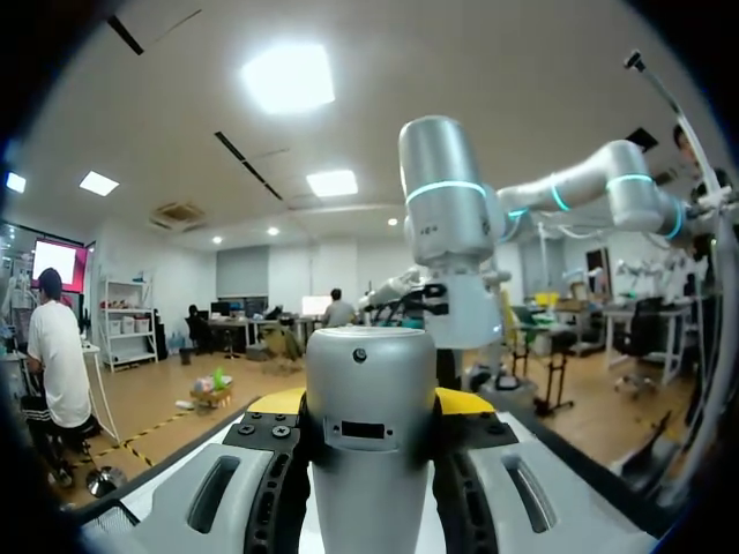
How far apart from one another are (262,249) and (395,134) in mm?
3968

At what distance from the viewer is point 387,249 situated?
16.217ft

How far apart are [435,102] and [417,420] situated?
229.2cm

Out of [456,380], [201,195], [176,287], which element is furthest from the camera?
[176,287]

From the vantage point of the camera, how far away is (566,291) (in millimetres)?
3574

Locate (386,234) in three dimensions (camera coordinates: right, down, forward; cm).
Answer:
(22.0, -105.6, 501.5)

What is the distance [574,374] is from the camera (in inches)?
80.75

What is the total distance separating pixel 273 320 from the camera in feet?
15.069

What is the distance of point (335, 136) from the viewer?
2.105m

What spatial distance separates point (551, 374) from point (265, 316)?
477.3 cm

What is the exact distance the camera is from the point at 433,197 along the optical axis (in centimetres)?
24.4

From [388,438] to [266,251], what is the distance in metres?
5.501

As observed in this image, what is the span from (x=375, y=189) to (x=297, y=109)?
1.877 metres

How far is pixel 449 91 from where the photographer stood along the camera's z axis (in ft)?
4.804

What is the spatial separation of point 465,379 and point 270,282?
4256mm

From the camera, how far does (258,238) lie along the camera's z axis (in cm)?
464.7

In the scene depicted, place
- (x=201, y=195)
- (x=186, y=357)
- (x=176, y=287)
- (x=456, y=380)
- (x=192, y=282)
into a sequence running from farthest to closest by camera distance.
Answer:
(x=192, y=282) → (x=176, y=287) → (x=186, y=357) → (x=201, y=195) → (x=456, y=380)

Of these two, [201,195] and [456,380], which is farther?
[201,195]

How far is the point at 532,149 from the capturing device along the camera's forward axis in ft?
6.716

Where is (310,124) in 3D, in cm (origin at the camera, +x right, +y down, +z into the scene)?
(-60.7, -149.9, 185.1)

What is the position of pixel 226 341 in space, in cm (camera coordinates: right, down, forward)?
(-314.4, 117.3, 440.2)

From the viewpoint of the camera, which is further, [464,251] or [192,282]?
[192,282]
